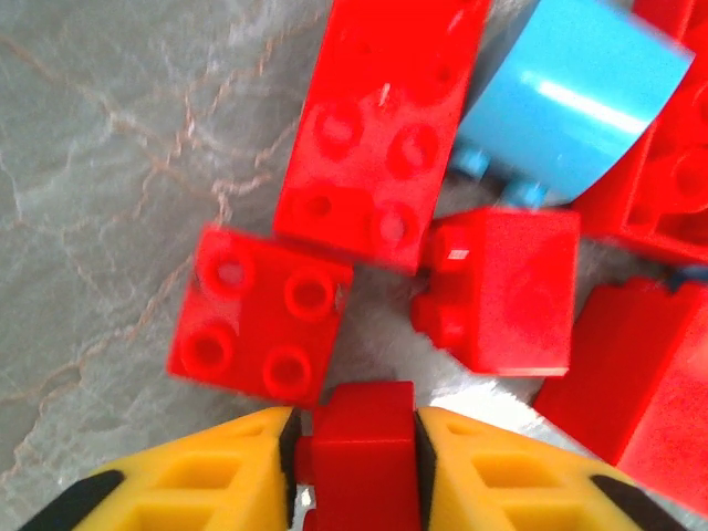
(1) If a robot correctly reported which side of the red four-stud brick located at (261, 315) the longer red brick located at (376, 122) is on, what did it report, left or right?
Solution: Right.
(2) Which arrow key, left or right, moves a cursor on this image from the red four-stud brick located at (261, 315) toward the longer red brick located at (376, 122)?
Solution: Right.
